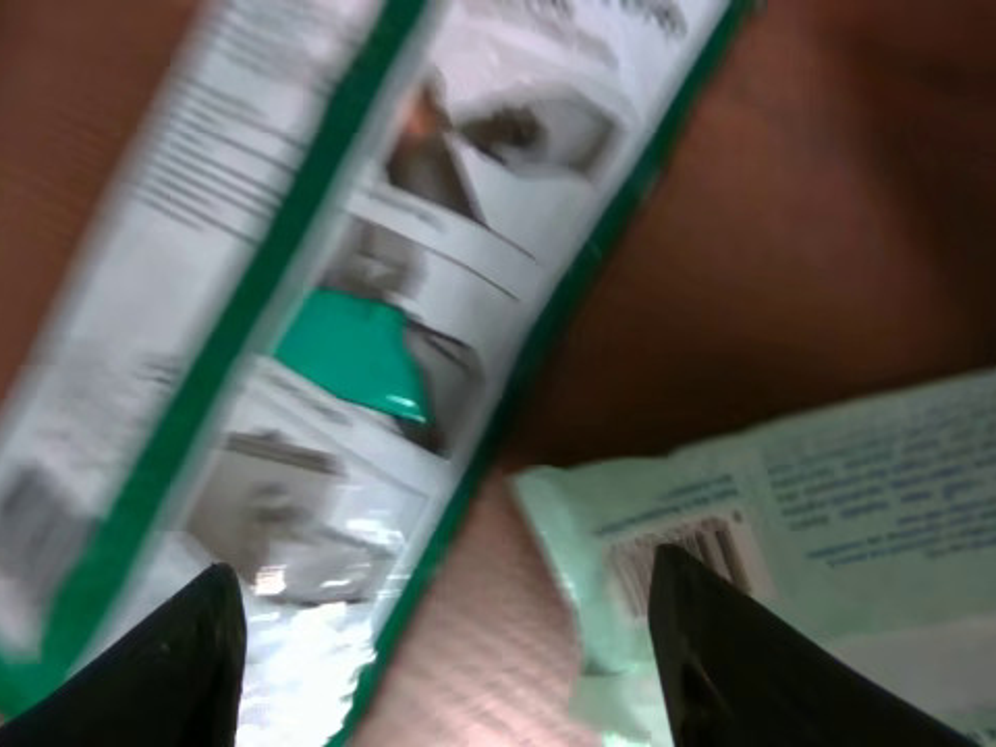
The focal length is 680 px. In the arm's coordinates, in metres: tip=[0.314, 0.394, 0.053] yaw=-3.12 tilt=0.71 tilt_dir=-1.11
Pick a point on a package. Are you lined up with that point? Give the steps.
Package: pixel (895, 511)
Going straight down, the gripper lands at: (523, 577)
Offset right in the picture: about 0.067 m
Offset up in the picture: about 0.015 m
Picture right, in the arm's axes = (cos(yaw), sin(yaw)) = (cos(-3.12), sin(-3.12)) = (-1.000, -0.022)
Picture up, in the arm's axes = (-sin(yaw), cos(yaw)) = (0.022, -1.000)
Move = offset right * picture right + offset up * picture up = 0.067 * (-1.000, -0.022) + 0.015 * (0.022, -1.000) = (-0.067, -0.016) m
Goal = tip + move = (0.314, 0.394) + (-0.067, -0.016) = (0.247, 0.378) m
Distance to move = sqrt((-0.067)^2 + (-0.016)^2) = 0.069 m
Lined up (within 0.02 m)? 0.069 >= 0.02, so no
